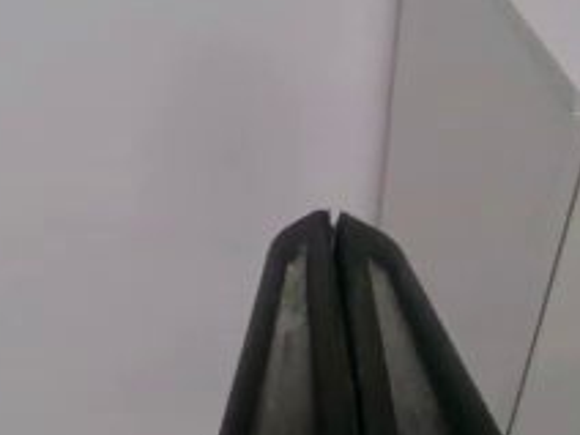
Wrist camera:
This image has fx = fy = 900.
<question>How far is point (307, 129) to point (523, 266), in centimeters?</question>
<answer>28.5 centimeters</answer>
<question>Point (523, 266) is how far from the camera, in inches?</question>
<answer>17.1 inches</answer>
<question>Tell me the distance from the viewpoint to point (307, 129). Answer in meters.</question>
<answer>0.686 meters</answer>
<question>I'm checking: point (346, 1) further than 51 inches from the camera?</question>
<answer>no</answer>
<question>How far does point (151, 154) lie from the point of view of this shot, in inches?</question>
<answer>26.8 inches</answer>
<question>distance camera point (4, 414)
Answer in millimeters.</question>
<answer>839 millimeters</answer>
